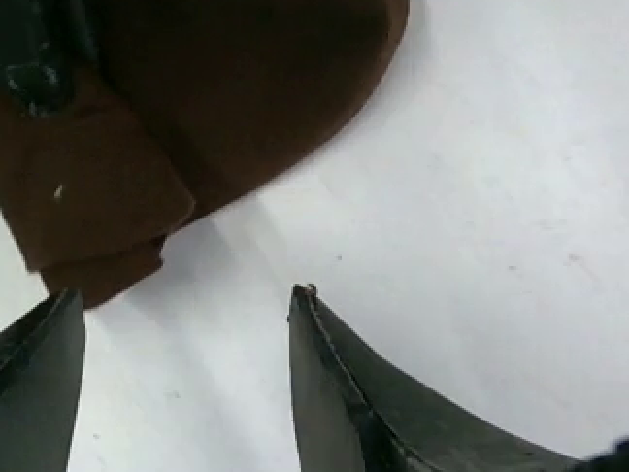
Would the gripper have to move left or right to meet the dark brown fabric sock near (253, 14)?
right
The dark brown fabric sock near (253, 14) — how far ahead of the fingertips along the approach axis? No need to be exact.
approximately 10 centimetres
